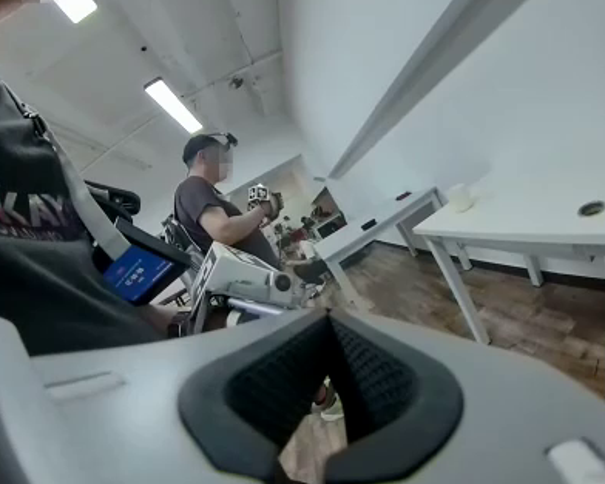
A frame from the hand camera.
Compute the depth of the spot at pixel (363, 279) in camera coordinates. (in cm) Number only. 289
please estimate depth for the spot at pixel (318, 147)
(in cm) Number only. 331
So how far away from us is the spot at pixel (420, 298) in this picture? (in cm) Number only. 178
Which object, the spot at pixel (473, 233) or the spot at pixel (287, 8), has more distance to the camera? spot at pixel (287, 8)
